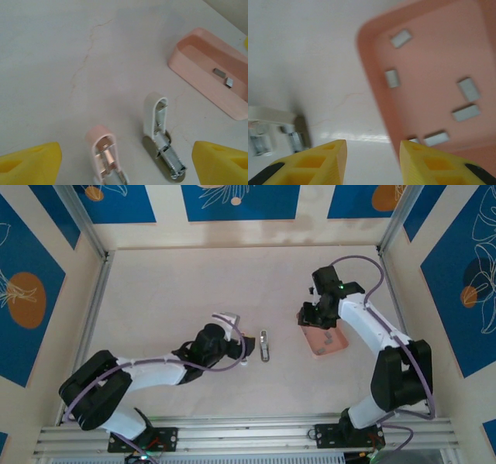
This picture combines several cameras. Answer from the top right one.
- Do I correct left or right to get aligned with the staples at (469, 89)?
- The staples at (469, 89)? right.
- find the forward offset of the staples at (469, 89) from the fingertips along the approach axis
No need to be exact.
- Something like 83 millimetres.
